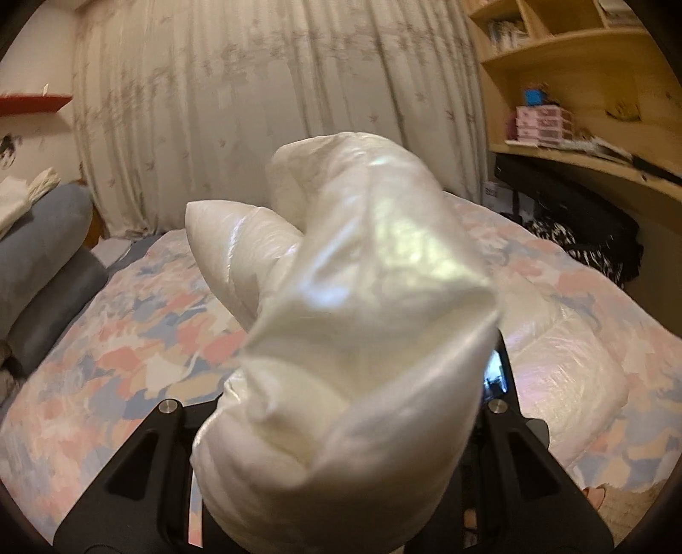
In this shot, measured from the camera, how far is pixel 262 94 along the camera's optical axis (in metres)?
1.201

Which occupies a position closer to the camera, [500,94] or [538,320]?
[538,320]

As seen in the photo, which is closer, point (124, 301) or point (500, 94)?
point (124, 301)

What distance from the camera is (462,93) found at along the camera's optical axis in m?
1.163

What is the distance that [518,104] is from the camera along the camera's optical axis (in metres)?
1.083

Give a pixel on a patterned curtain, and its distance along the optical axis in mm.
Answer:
[256, 85], 1172 mm

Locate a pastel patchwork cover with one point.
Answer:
(107, 350)

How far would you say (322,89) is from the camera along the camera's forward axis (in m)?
1.223

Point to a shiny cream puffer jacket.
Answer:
[362,307]

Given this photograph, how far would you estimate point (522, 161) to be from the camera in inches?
42.25

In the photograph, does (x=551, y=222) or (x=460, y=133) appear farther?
(x=460, y=133)

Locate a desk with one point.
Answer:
(597, 107)

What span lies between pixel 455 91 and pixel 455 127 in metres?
0.234

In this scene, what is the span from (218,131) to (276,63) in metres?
0.523

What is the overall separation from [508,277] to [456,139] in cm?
116.0

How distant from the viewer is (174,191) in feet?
4.577

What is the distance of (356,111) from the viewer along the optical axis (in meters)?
1.299

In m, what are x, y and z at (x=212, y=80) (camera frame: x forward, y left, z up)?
(1.120, 0.735, 1.109)

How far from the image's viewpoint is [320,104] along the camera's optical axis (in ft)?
4.143

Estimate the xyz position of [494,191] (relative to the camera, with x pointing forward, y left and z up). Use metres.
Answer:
(1.373, -0.982, 0.479)

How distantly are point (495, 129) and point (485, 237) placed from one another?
1.010m
